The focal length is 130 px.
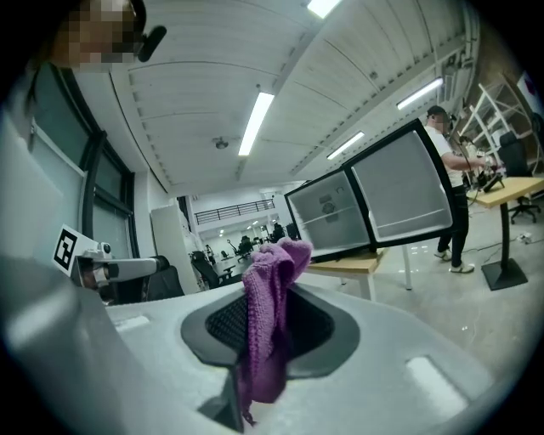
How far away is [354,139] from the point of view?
2425 mm

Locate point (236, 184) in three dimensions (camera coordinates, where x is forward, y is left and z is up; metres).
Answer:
(3.362, 0.992, 0.920)

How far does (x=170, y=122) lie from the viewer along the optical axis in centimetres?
127.5

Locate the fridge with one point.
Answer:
(327, 217)

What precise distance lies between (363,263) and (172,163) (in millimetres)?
3121

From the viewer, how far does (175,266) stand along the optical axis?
57.49 inches

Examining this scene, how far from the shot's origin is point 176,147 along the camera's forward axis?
5.710 ft

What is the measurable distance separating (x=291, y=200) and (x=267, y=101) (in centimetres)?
134.3

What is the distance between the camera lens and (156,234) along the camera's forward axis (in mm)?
1449

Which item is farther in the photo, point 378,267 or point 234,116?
point 234,116

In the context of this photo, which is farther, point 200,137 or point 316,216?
point 200,137

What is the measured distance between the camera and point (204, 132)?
68.03 inches

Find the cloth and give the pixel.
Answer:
(269, 319)

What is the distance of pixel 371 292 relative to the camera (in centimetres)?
44.7

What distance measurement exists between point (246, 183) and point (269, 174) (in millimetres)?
809

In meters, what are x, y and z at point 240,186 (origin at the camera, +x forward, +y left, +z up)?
(3.432, 0.889, 0.887)

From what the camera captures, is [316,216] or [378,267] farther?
[316,216]

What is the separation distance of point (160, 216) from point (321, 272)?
2102 mm

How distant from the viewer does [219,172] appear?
2.957m
